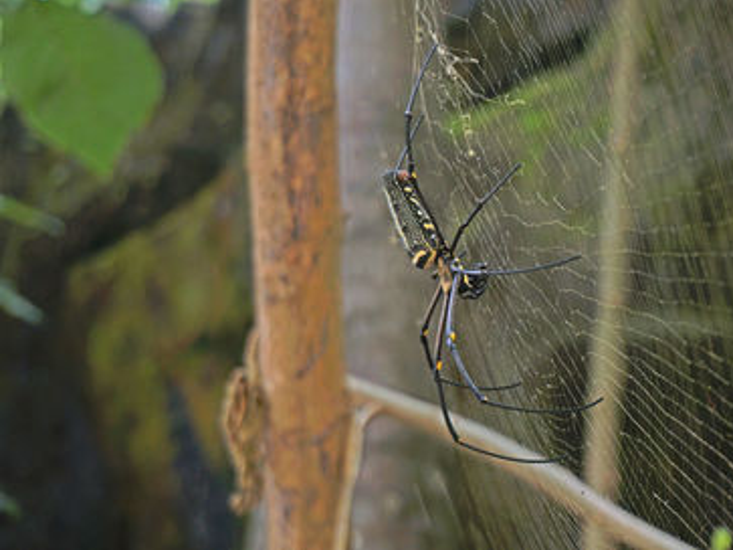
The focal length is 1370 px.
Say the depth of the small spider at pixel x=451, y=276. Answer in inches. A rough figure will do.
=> 15
